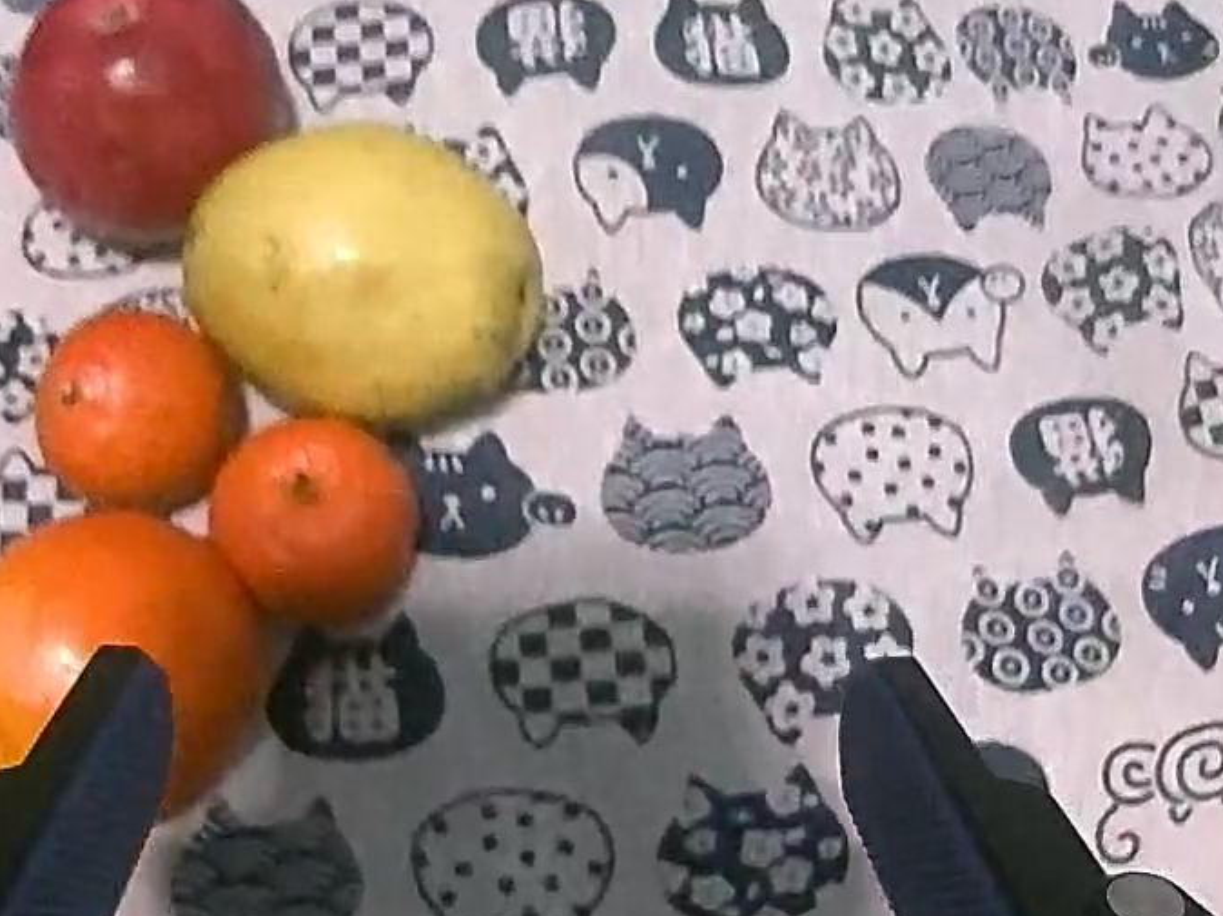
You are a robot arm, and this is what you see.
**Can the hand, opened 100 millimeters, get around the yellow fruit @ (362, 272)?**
Yes

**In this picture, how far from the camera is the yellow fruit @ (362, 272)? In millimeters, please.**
227 millimeters

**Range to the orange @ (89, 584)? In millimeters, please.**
190 millimeters

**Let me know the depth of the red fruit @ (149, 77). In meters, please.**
0.246 meters

